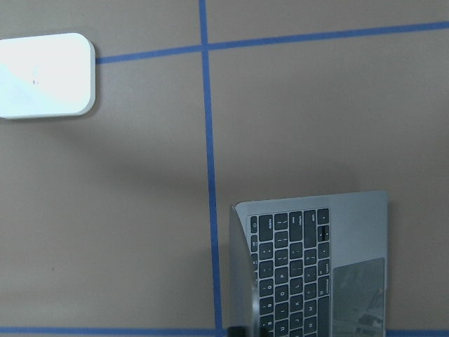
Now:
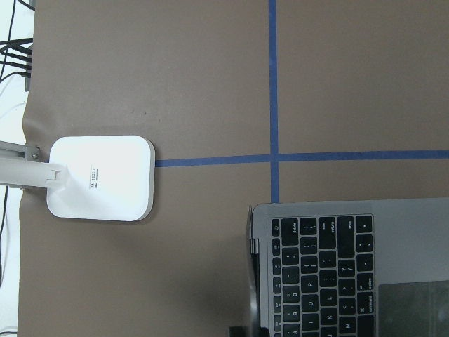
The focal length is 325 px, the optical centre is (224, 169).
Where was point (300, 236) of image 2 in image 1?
moved
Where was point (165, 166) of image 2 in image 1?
[105, 63]
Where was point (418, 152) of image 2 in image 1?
[320, 35]
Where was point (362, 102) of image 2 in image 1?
out of view
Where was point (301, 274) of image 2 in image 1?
moved
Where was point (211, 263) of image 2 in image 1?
[152, 145]
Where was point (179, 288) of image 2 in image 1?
[124, 170]
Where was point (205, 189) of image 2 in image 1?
[143, 80]
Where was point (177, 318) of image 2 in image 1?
[123, 197]
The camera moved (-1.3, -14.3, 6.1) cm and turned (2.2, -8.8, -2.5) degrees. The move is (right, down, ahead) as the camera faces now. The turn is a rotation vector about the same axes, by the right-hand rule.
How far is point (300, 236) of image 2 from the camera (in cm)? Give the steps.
Same point in image 1: it moved, so can't triangulate
Estimated depth ~ 26.8 cm
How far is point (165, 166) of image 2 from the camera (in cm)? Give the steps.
Same point in image 1: (105, 63)
Lens distortion: small
Without the rotation = (105, 63) rotated by (-2.2, 8.8, 2.5) degrees = (164, 77)
Disparity in y = 77 - 166 = -89 px
Pixels from centre = 77 - 169 = -92 px
Depth = (focal length * move down - pixels from centre * move ahead) / disparity = (325 * (-14.3) - (-92) * 6.1) / (-89) = (-4647.5 - (-561.2)) / (-89) = -4086.3 / (-89) = 45.9 cm
